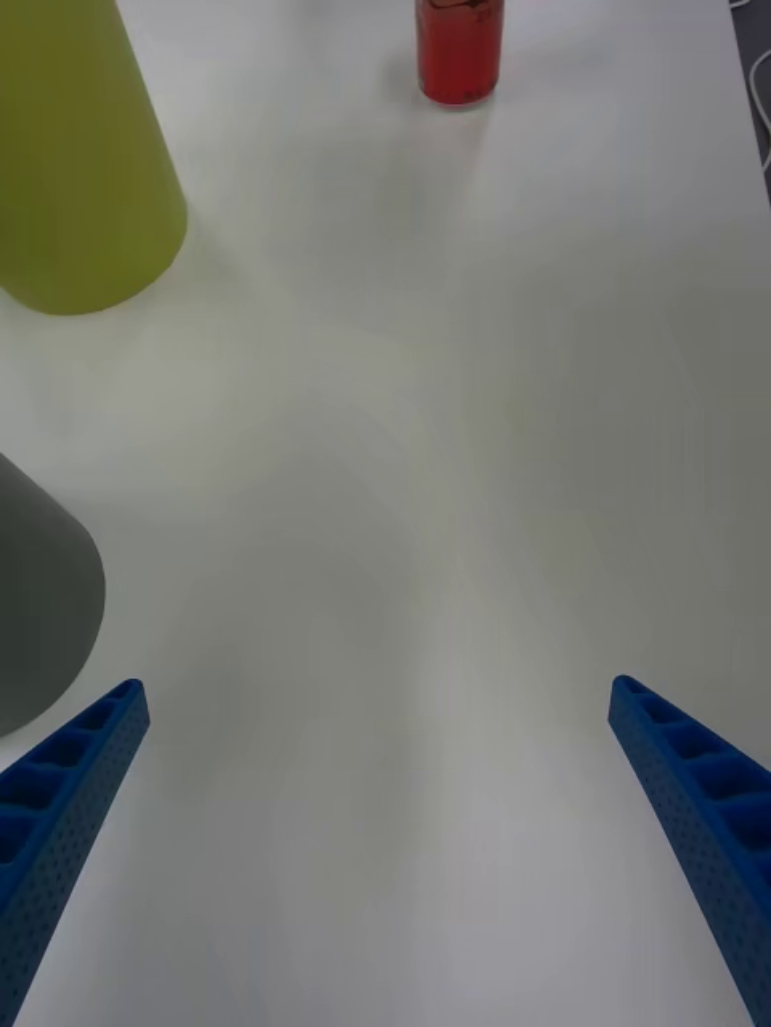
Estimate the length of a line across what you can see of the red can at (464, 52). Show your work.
Real span ≈ 6.2 cm
Opposite edges: (418, 52), (500, 52)
Span in the image = 500 - 418 = 82 px
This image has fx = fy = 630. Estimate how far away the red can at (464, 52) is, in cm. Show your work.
Distance from the camera = focal length · real span / span in the image = 630 · 6.2 / 82 = 47.6 cm
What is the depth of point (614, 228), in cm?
44.6
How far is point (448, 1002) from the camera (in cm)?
30.1
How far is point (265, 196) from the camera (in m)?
0.49
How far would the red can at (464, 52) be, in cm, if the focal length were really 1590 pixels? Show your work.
Distance from the camera = focal length · real span / span in the image = 1590 · 6.2 / 82 = 120.2 cm
